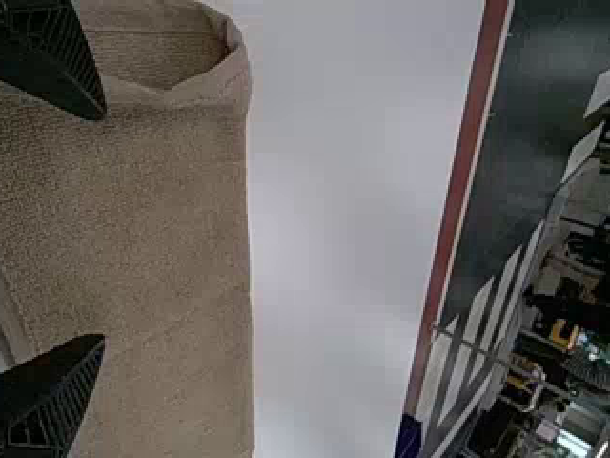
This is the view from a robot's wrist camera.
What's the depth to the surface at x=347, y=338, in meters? around 0.532 m
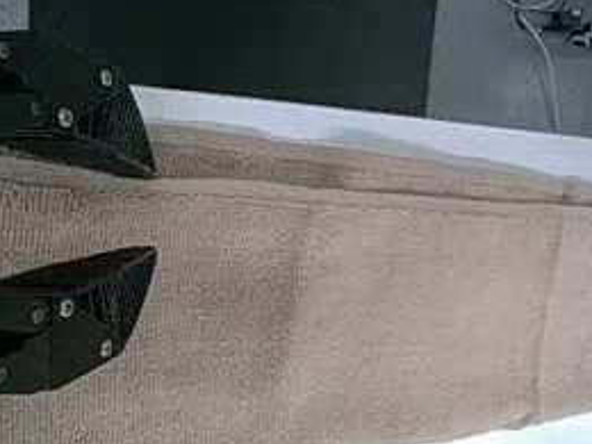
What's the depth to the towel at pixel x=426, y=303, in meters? around 0.297 m
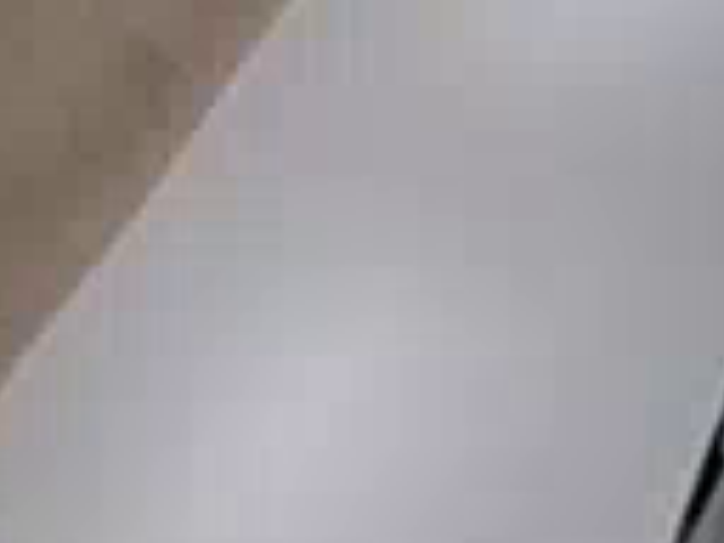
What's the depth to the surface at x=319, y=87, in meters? around 0.482 m
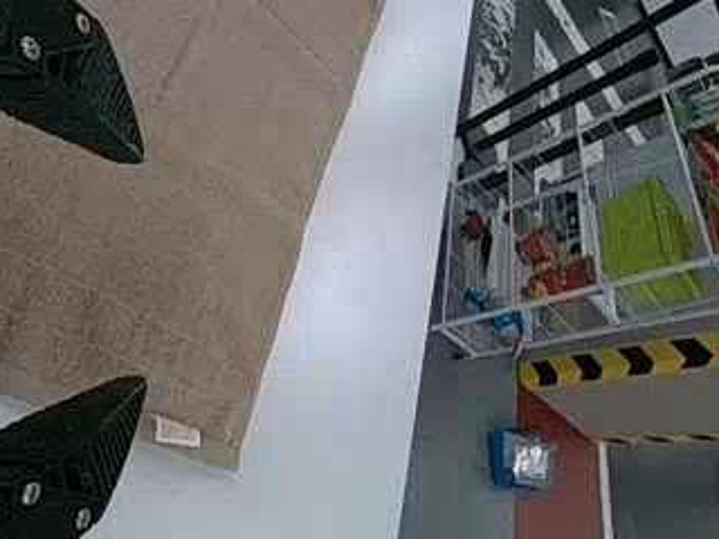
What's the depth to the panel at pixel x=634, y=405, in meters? around 2.267 m
